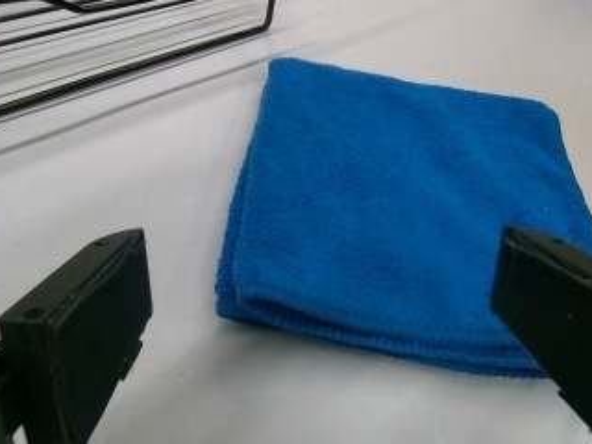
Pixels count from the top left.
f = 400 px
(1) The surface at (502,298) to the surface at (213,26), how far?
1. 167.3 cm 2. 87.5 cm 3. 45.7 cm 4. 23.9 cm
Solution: 4
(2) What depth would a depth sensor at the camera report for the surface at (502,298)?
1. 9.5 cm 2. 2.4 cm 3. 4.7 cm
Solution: 1
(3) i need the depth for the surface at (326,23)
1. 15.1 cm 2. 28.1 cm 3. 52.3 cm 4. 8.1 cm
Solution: 2
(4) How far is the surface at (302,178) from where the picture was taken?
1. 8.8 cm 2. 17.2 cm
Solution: 2
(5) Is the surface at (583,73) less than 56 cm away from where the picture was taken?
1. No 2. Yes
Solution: 2
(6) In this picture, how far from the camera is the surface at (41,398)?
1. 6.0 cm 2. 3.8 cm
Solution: 1
